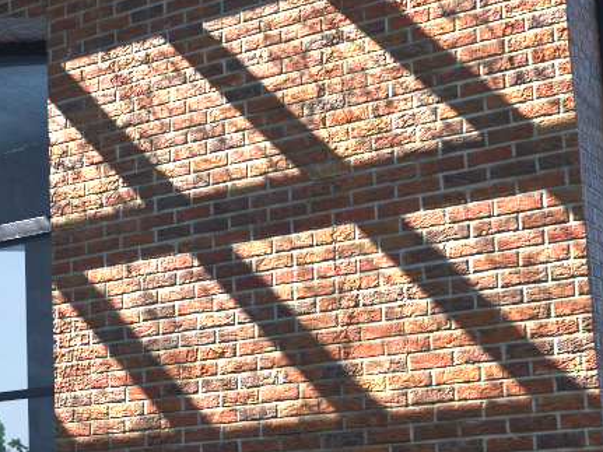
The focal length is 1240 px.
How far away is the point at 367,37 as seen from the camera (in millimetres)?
4912

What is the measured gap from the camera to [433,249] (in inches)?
182

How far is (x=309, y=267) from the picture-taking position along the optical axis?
16.0ft

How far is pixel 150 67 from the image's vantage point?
17.8 feet

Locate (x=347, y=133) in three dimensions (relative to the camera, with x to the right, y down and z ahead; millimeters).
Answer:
(181, -358, 4882)

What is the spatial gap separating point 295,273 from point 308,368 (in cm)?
38

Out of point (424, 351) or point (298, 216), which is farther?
point (298, 216)

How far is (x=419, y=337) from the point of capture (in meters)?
4.58

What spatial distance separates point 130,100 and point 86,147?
305 mm

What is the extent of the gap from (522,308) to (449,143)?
2.27ft

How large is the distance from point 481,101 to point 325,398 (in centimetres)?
126

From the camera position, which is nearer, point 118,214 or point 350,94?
point 350,94

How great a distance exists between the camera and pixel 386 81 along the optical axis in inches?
190

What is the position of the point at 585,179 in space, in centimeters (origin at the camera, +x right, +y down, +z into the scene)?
(101, -16, 442)

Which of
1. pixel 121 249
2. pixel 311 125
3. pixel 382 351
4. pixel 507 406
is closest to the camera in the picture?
pixel 507 406

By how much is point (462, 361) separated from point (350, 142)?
3.25ft

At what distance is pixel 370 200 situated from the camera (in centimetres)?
478

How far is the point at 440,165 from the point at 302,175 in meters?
0.59

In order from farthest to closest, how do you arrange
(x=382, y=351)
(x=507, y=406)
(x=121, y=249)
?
(x=121, y=249), (x=382, y=351), (x=507, y=406)

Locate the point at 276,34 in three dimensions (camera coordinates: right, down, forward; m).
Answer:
(-0.10, -0.78, 5.13)

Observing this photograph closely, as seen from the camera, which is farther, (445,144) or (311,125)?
(311,125)

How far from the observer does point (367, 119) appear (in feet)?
15.9

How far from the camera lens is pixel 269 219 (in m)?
5.00
